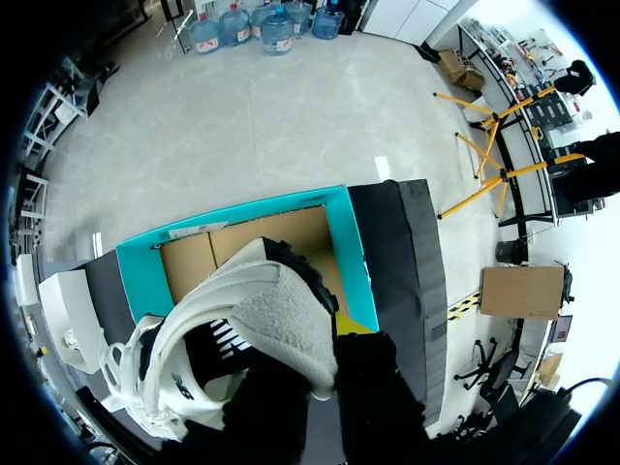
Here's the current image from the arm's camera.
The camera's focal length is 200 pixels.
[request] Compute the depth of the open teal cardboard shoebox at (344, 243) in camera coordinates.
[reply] Around 35.6 centimeters.
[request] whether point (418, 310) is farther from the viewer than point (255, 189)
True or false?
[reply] False.
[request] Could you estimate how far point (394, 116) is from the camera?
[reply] Around 136.6 centimeters.
